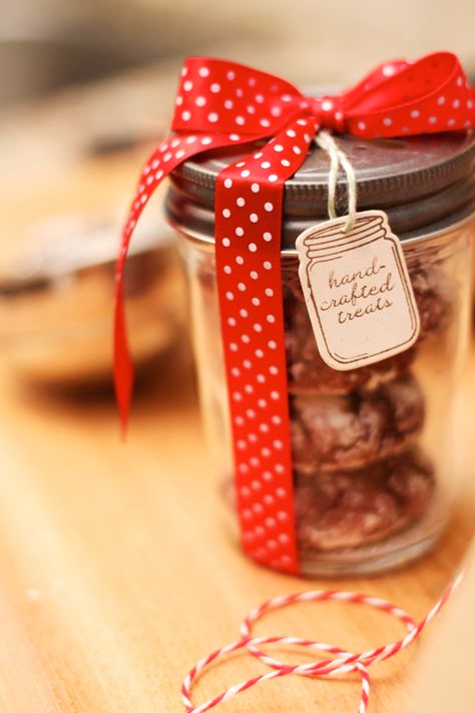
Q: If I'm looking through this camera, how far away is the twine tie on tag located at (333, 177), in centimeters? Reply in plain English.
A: 35.9 cm from the camera.
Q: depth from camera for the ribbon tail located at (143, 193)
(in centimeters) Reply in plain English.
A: I'd say 39.0 cm.
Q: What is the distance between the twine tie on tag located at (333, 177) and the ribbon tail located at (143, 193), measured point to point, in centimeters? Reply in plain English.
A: Approximately 6.2 cm.
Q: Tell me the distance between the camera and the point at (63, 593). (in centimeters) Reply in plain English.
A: That's 41.9 cm.
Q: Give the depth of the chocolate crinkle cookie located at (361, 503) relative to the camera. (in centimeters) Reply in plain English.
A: Roughly 40.4 cm from the viewpoint.
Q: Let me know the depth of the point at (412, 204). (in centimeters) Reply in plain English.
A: Around 36.6 cm.
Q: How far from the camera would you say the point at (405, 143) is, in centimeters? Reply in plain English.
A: Around 37.9 cm.
